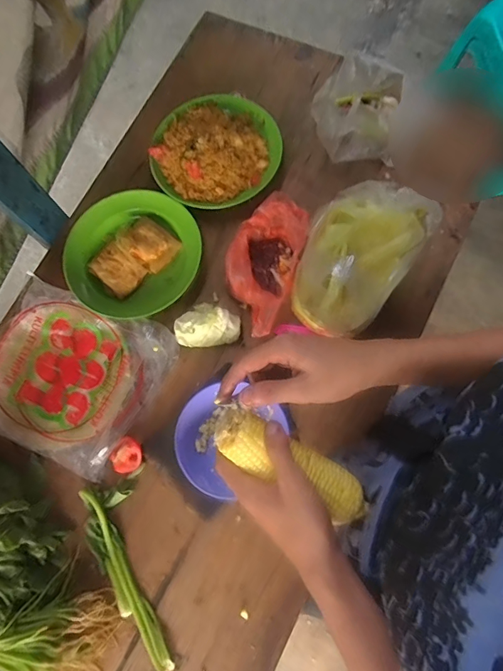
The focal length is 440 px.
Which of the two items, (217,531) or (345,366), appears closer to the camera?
(345,366)

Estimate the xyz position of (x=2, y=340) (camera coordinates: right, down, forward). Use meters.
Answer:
(-0.399, 0.008, 0.707)

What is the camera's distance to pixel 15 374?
68.9 centimetres

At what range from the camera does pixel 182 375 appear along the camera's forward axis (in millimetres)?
671

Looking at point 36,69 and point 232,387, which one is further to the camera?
point 36,69

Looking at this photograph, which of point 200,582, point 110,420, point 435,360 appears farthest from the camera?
point 110,420

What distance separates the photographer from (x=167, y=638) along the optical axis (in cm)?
57.5

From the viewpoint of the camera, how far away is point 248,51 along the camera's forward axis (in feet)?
2.930

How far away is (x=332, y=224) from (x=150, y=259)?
0.300 metres

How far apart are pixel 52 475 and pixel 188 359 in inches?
10.21

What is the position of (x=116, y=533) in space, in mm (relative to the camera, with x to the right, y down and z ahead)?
(-188, 276, 611)

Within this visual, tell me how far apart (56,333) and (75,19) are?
2.195ft

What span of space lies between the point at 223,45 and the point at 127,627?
1.040 meters

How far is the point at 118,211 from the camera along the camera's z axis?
0.743 metres

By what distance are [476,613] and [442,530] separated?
2.21 inches

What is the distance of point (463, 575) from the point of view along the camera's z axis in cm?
23.2

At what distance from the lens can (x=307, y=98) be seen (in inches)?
33.17

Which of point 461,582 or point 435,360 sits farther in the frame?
point 435,360

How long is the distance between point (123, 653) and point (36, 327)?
1.579 ft

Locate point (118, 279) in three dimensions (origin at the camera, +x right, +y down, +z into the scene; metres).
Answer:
(-0.215, -0.091, 0.715)

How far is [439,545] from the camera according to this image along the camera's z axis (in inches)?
10.35

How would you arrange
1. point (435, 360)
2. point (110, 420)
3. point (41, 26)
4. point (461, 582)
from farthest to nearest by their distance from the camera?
point (41, 26), point (110, 420), point (435, 360), point (461, 582)

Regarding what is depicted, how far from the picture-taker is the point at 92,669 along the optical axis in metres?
0.569
